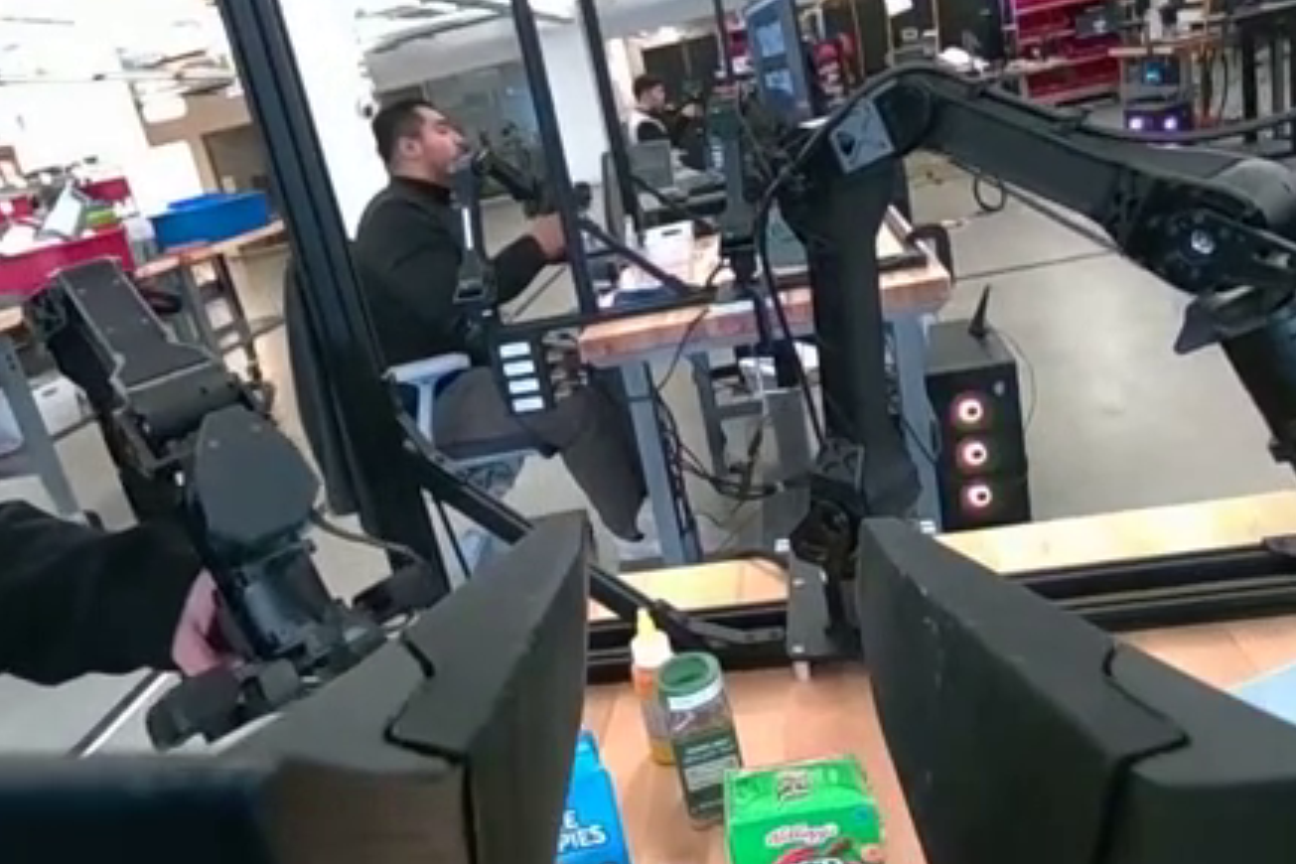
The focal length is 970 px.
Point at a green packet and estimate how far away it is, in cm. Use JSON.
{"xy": [802, 808], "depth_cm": 47.1}
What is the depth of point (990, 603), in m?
0.082
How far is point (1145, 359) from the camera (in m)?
3.531
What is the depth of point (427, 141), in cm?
254.8
